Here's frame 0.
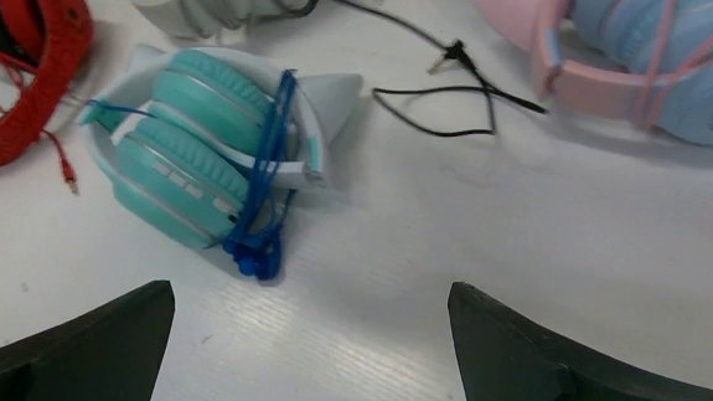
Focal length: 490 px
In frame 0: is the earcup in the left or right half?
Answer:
Left.
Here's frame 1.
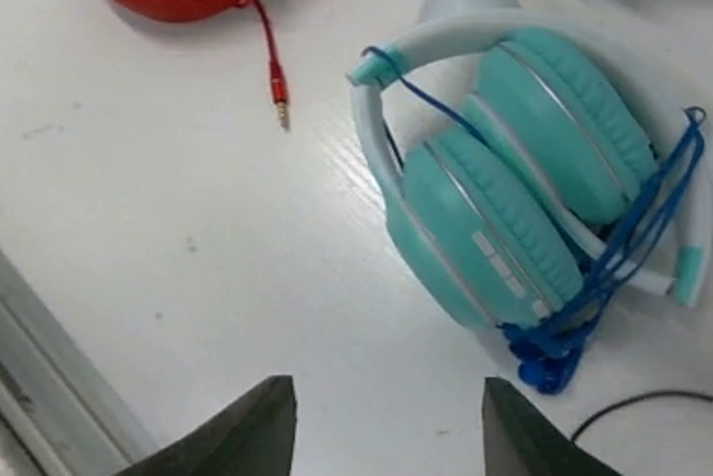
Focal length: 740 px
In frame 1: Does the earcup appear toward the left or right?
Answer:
Right.
